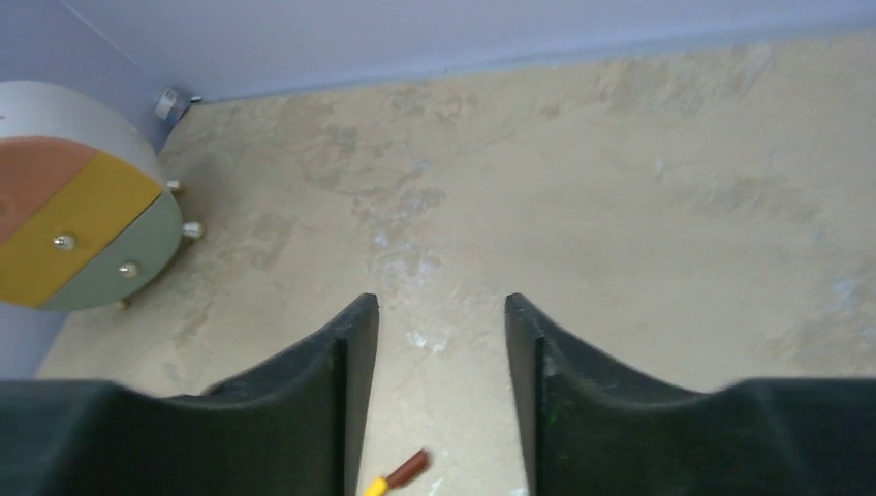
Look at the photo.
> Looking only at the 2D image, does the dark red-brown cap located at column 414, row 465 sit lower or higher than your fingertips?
Lower.
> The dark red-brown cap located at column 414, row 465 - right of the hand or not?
Nope.
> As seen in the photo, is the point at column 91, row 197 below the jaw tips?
Nope.
